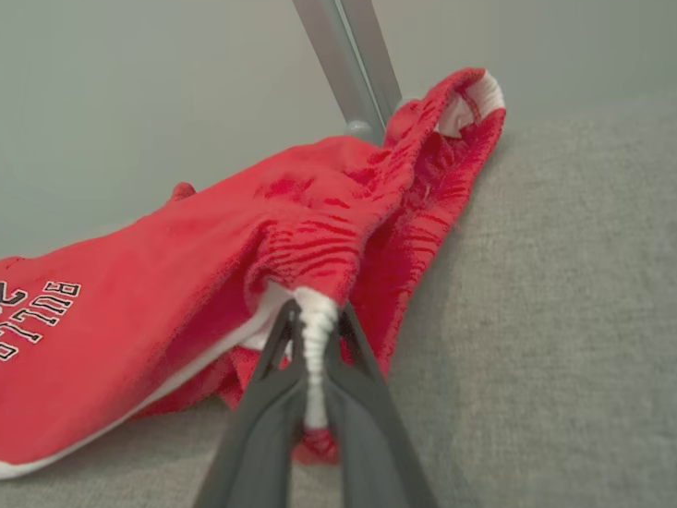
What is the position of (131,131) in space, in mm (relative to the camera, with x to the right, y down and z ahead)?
(-293, -173, 630)

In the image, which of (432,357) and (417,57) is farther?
(417,57)

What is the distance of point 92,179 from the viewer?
0.715 meters

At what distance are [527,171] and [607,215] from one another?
43 mm

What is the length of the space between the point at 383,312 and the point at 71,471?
13.4 cm

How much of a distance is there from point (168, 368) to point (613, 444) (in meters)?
0.129

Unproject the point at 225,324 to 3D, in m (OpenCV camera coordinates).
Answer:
(-0.037, 0.023, 0.147)

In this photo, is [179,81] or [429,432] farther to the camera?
[179,81]

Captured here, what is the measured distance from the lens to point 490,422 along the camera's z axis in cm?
12.2

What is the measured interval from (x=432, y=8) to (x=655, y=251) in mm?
399

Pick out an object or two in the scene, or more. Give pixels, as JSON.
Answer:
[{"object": "garment", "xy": [142, 331]}]

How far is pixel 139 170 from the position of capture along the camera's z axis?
2.232 feet

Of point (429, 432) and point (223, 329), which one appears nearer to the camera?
point (429, 432)

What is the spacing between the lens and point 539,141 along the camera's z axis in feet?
0.694

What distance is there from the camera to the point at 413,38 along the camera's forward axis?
19.23 inches

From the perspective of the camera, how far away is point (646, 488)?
0.329ft

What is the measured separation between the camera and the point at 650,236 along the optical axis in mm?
150

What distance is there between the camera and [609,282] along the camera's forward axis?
142 millimetres
